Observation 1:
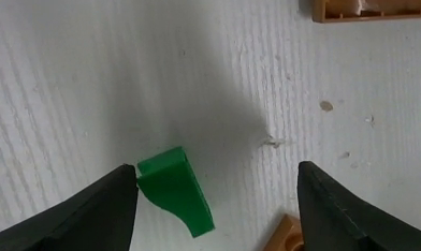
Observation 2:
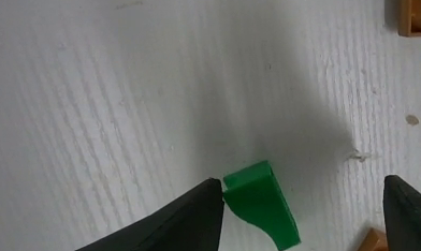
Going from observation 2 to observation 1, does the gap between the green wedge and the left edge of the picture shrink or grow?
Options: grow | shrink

shrink

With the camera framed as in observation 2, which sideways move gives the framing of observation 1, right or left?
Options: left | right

right

